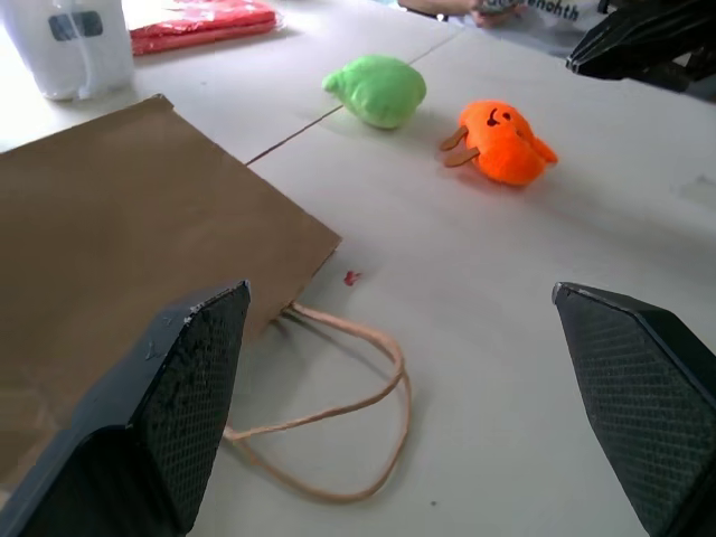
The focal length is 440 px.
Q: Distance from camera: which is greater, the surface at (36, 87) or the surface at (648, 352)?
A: The surface at (36, 87)
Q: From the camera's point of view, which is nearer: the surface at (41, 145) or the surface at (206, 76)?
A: The surface at (41, 145)
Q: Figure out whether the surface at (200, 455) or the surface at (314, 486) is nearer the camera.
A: The surface at (200, 455)
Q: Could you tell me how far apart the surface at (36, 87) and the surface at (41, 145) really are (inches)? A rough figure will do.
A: 9 inches
